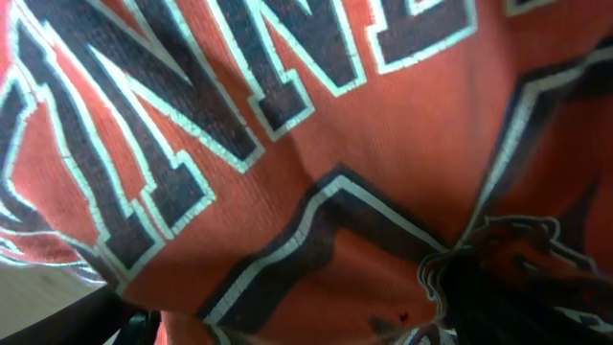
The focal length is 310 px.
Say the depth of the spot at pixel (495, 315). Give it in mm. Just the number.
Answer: 71
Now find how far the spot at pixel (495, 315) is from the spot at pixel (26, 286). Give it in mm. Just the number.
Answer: 180
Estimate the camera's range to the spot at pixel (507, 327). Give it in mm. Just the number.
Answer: 68
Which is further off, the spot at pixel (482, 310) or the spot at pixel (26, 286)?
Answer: spot at pixel (26, 286)
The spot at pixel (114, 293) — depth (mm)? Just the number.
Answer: 72
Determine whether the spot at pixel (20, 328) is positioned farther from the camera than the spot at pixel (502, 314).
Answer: yes
